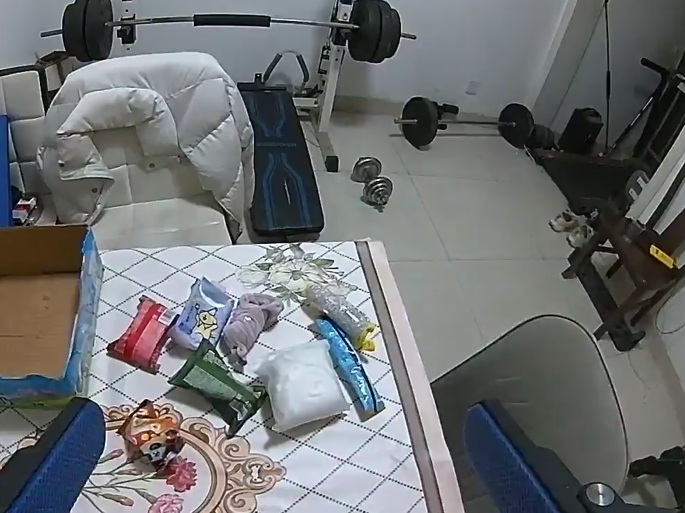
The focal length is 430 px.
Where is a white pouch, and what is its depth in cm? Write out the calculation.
Pixel: (305, 391)
Endpoints: (269, 396), (335, 373)
Apparent span = sqrt((335 - 269)^2 + (396 - 373)^2) = 70 px
True span ≈ 9.2 cm
Depth = focal length * true span / apparent span = 430 * 9.2 / 70 = 56.5 cm
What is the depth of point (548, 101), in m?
2.38
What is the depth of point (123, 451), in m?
0.51
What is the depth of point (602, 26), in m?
1.88
